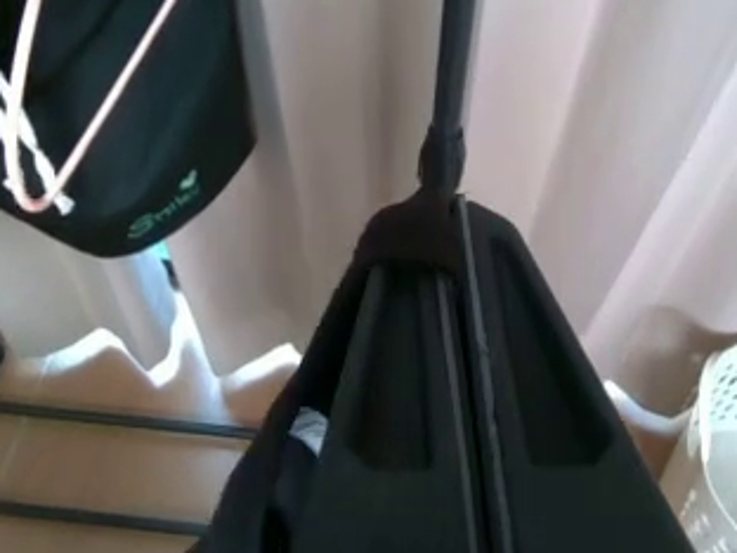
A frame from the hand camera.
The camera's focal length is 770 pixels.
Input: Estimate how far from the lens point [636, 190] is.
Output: approximately 84.6 cm
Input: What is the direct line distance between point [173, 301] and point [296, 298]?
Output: approximately 28.5 cm
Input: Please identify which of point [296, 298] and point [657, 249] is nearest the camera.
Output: point [657, 249]
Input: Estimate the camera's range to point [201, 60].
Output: approximately 66.7 cm
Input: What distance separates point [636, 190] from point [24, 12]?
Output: approximately 62.8 cm
